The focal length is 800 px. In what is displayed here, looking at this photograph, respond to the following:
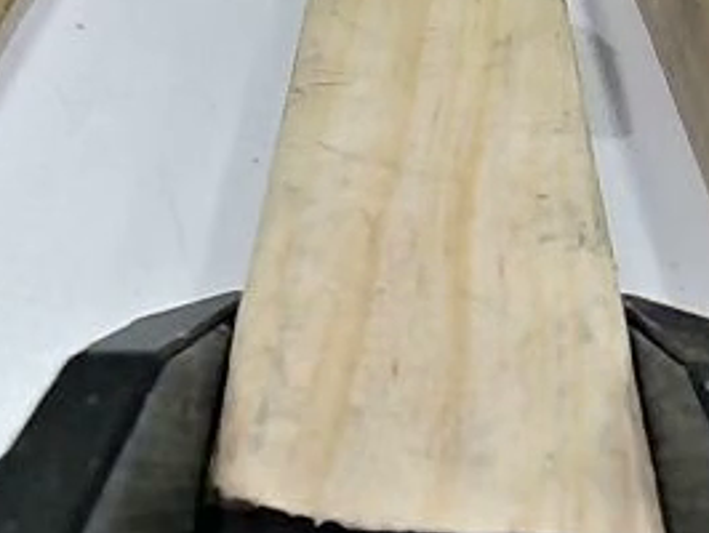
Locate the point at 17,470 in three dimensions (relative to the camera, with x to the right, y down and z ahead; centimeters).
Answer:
(-2.6, 1.6, 6.6)

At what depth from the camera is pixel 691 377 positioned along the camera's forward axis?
0.234 feet

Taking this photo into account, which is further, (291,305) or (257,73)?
(257,73)

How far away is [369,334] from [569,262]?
23 mm

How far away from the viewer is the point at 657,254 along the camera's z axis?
0.113 meters

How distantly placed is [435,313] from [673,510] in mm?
30

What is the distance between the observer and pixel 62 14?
0.471 feet

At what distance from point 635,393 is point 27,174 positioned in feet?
0.288

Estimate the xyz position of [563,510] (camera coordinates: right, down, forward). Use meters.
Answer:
(0.019, 0.022, 0.070)

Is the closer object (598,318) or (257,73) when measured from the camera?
(598,318)

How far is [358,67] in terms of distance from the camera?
108mm

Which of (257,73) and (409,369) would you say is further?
(257,73)

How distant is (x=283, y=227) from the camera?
0.303 ft

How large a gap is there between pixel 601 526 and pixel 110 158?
3.42 inches

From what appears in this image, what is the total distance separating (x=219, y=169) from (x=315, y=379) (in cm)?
5.2

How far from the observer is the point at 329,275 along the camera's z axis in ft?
0.288

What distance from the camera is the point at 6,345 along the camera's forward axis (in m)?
0.102

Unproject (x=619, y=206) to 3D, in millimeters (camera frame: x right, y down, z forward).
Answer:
(40, -9, 119)

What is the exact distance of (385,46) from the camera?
110 mm

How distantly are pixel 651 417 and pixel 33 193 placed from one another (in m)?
0.087

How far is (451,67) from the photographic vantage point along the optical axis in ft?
0.347
